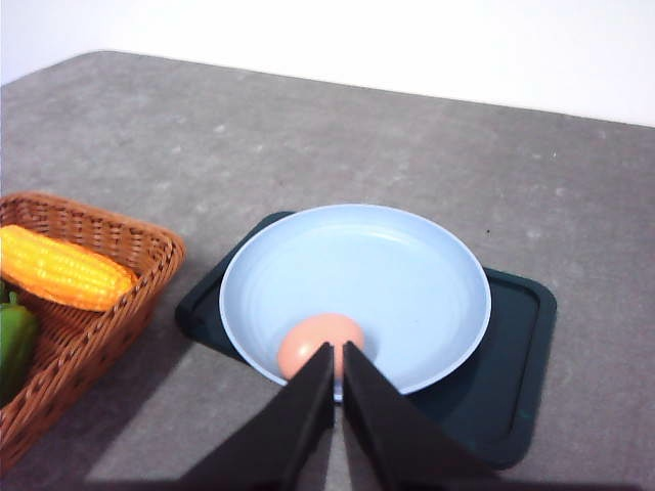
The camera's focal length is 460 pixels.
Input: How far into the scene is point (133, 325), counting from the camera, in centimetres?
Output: about 32.4 centimetres
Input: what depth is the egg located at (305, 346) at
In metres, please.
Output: about 0.286 metres
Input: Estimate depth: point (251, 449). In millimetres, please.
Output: about 73 millimetres
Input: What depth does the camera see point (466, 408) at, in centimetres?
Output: about 29.7 centimetres
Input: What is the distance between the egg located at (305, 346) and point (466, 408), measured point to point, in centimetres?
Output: about 11.1 centimetres
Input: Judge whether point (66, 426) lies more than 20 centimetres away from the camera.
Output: yes
